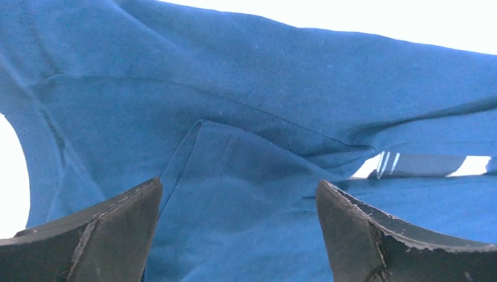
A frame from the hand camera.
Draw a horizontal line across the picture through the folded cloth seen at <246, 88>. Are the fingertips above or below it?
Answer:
below
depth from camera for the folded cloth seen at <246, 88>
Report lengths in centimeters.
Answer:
16.5
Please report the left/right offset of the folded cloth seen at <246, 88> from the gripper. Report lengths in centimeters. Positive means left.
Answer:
-0.4
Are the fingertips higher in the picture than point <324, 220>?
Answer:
yes
